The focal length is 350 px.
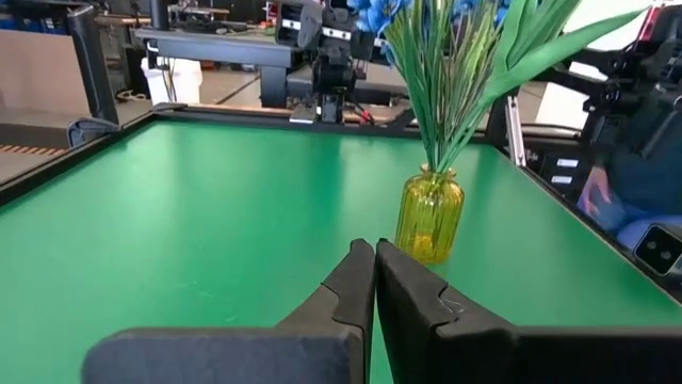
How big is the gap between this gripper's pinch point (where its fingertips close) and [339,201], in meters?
0.360

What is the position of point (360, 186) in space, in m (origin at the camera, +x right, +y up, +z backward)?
(0.025, 0.014, -0.516)

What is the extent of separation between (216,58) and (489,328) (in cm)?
107.1

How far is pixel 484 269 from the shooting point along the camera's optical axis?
36.3 cm

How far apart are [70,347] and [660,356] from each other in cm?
32.1

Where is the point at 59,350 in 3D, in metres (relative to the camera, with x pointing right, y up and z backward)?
(-0.200, -0.109, -0.240)

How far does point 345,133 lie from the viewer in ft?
2.418

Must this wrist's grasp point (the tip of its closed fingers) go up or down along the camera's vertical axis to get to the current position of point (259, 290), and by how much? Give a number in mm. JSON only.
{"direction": "down", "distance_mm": 66}

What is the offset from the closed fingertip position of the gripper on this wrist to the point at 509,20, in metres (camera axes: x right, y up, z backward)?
(0.103, 0.138, -0.124)

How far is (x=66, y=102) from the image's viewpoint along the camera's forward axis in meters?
3.260

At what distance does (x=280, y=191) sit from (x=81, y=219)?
23.1 cm

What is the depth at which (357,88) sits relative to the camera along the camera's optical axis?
0.973 metres

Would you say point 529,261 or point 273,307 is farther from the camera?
point 529,261

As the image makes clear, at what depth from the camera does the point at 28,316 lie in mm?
263

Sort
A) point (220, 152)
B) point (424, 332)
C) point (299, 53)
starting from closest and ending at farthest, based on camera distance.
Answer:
point (424, 332), point (220, 152), point (299, 53)

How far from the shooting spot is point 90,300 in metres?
0.282

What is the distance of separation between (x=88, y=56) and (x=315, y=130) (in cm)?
205.1

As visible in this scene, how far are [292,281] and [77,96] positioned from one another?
395.8 cm

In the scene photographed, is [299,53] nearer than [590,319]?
No

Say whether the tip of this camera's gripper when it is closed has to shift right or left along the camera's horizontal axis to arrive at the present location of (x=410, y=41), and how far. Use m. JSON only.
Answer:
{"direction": "right", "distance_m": 0.038}

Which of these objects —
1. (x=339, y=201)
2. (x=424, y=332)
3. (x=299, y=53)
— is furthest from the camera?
(x=299, y=53)

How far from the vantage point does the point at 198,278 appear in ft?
1.033

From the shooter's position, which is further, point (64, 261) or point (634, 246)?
point (634, 246)

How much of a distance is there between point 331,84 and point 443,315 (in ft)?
2.208

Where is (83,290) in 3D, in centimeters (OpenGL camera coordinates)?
(-22.2, -8.1, -29.1)

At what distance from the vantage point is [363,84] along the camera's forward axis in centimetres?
97.5

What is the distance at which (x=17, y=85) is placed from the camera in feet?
10.492
